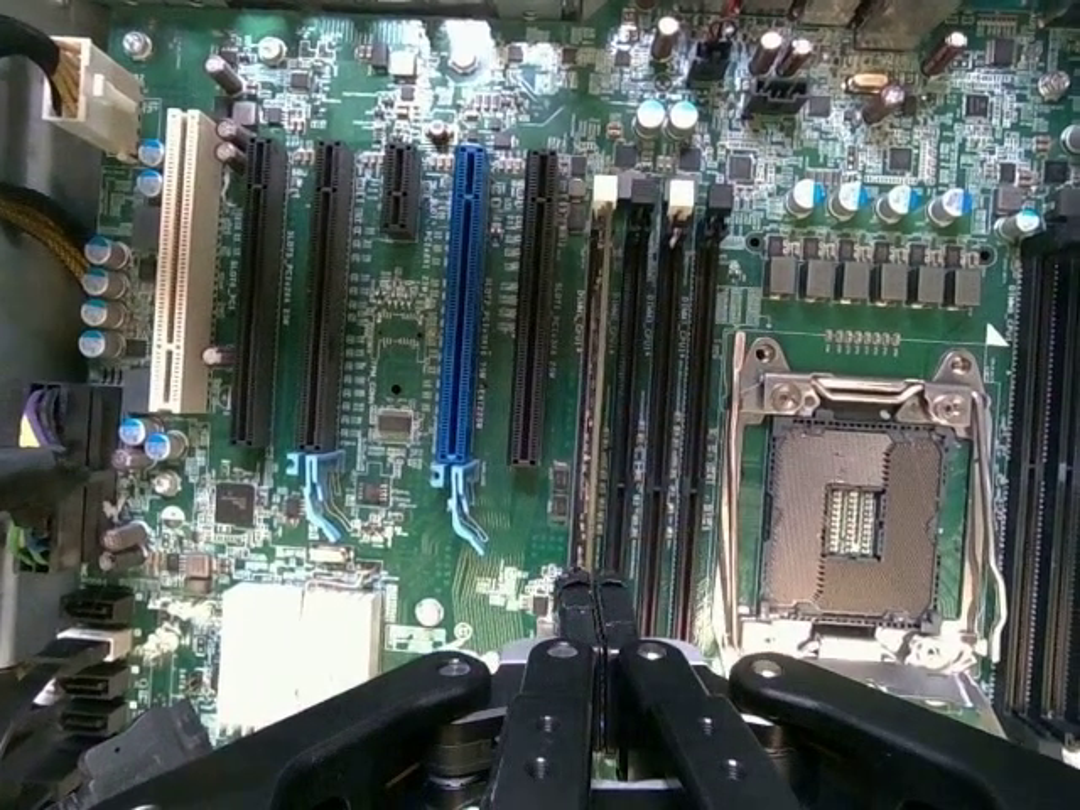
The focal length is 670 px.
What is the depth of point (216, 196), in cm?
19.4
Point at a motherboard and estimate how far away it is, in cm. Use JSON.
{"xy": [469, 311], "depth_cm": 18.7}
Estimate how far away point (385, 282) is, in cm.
19.7
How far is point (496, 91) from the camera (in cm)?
19.5
